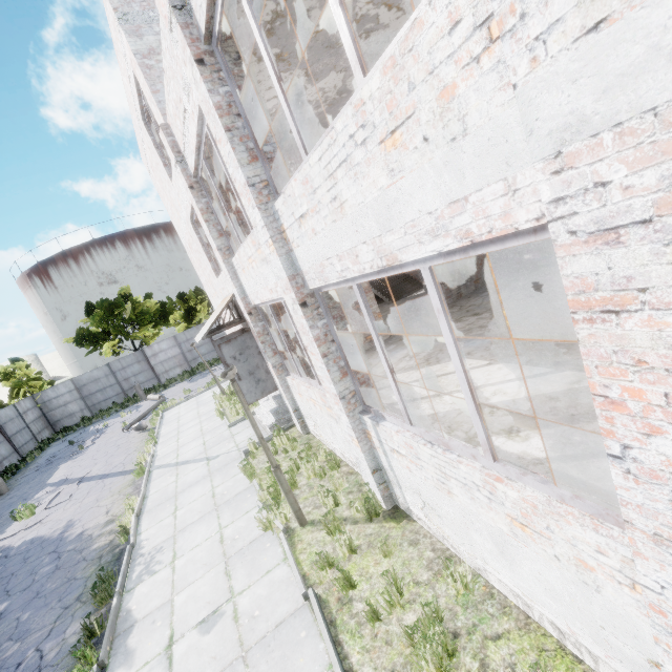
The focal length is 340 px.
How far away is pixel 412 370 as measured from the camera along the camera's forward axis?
8.30m

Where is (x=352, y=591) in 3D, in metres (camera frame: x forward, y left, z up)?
(4.77, -0.23, -3.63)

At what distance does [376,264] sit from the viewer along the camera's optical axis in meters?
3.27

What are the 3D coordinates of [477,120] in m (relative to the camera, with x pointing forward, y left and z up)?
(1.84, -0.77, 1.18)

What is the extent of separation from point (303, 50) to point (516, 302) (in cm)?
827

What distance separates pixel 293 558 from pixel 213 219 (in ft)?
25.8

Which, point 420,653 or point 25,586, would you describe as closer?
point 420,653

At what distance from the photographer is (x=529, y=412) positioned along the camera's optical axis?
5039 millimetres

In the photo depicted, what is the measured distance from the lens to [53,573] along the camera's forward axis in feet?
27.0

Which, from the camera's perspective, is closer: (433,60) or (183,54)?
(433,60)

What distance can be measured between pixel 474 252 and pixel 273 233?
3.33 m

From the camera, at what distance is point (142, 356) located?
30.6 metres

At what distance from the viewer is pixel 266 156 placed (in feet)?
16.0

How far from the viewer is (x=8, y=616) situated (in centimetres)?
730

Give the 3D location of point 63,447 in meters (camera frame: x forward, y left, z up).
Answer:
(21.81, 17.69, -7.26)

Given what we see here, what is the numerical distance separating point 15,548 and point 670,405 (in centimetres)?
1579

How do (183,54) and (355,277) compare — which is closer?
(355,277)

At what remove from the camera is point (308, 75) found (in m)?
6.71

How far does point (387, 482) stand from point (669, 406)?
4972 mm

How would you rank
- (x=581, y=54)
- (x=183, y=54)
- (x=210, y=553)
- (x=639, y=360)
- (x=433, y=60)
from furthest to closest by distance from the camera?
(x=210, y=553)
(x=183, y=54)
(x=433, y=60)
(x=639, y=360)
(x=581, y=54)

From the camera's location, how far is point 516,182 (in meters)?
1.81

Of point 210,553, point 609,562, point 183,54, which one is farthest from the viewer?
point 210,553

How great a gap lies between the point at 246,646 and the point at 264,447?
2.67m
